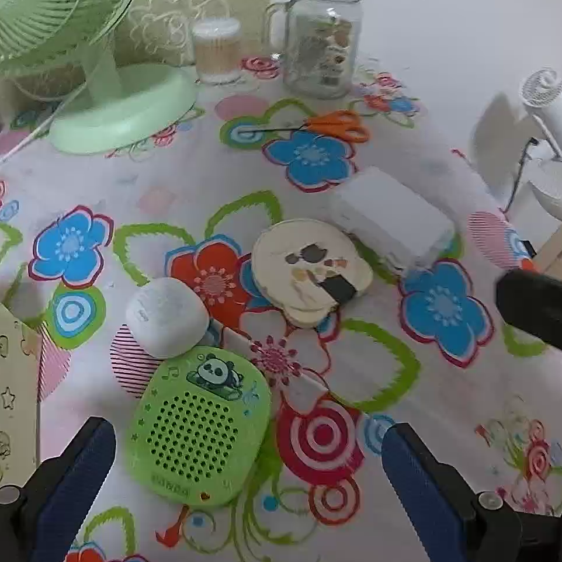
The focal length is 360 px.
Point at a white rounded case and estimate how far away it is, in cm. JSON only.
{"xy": [165, 316], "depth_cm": 20.4}
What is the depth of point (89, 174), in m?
0.293
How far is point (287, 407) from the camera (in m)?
0.203
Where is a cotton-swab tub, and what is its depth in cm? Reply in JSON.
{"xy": [217, 49], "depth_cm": 31.3}
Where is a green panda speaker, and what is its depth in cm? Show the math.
Location: (200, 429)
Edges: (140, 399), (259, 450)
Apparent span = √((259 − 140)² + (450 − 399)²) = 129 px
Actual span ≈ 7.3 cm
Distance = focal length × actual span ÷ apparent span = 360 × 7.3 ÷ 129 = 20.4 cm
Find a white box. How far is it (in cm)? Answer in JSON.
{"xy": [392, 219], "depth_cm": 21.9}
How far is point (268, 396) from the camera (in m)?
0.200
